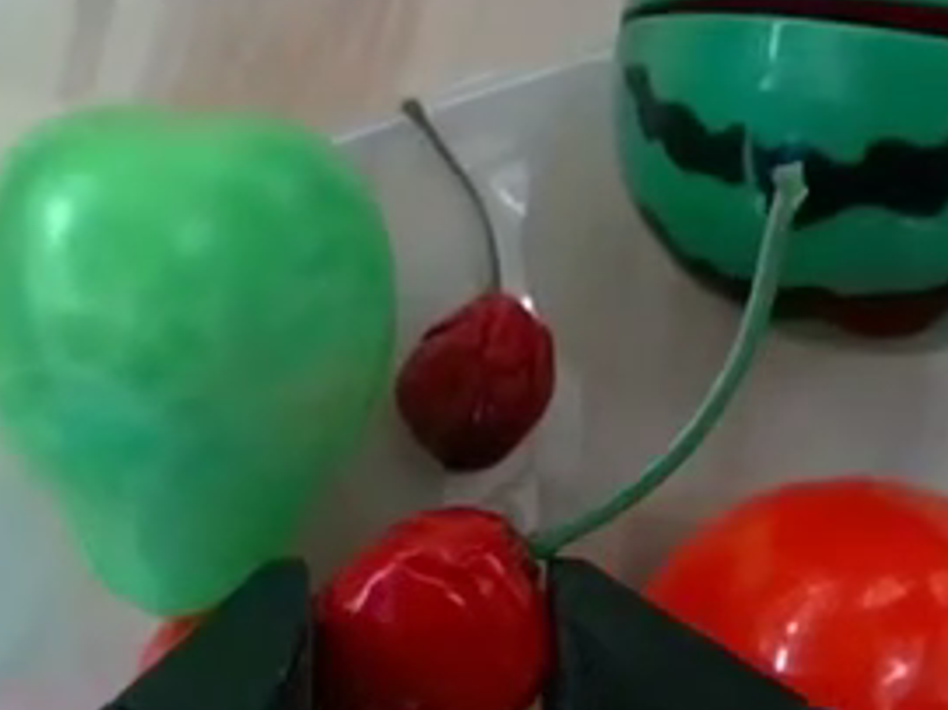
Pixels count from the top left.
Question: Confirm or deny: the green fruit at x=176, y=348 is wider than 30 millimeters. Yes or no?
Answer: Yes

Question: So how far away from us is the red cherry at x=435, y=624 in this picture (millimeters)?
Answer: It's roughly 96 millimeters from the lens.

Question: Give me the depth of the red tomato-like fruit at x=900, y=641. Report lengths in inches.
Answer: Roughly 4.2 inches.

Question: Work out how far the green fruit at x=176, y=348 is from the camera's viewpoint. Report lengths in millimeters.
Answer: Roughly 109 millimeters from the viewpoint.

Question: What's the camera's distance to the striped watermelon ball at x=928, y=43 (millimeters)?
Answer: It's 97 millimeters away.

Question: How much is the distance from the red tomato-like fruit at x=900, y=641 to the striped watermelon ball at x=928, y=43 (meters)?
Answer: roughly 0.055 meters

